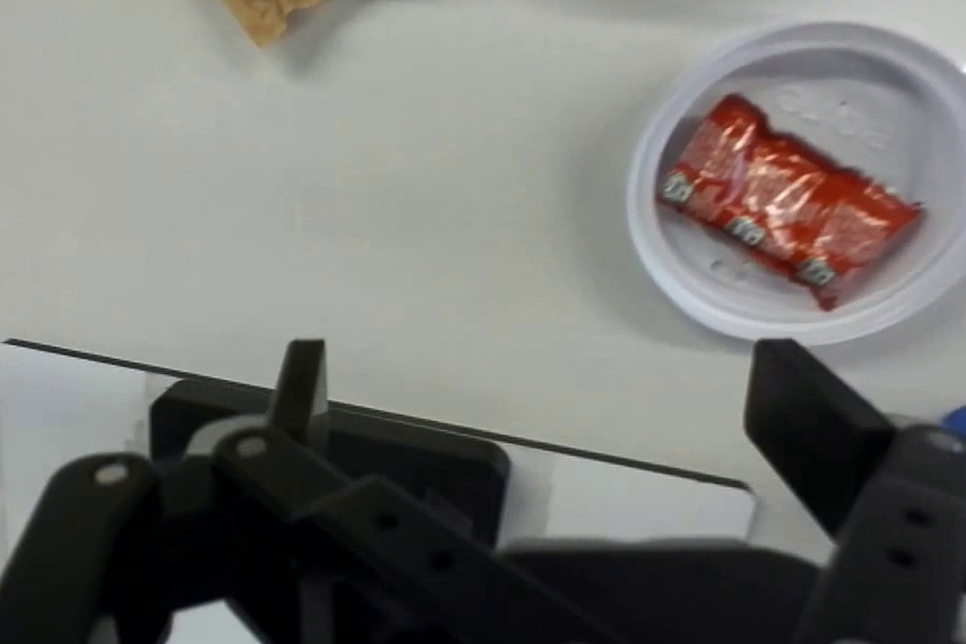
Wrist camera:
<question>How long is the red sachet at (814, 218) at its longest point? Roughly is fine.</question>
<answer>6 centimetres.</answer>
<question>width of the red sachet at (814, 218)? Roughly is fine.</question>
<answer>3 centimetres.</answer>
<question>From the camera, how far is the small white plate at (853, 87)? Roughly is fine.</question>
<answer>21 centimetres.</answer>
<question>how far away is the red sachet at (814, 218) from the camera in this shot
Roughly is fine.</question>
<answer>22 centimetres.</answer>
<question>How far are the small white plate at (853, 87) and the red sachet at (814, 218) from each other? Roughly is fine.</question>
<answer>4 centimetres.</answer>
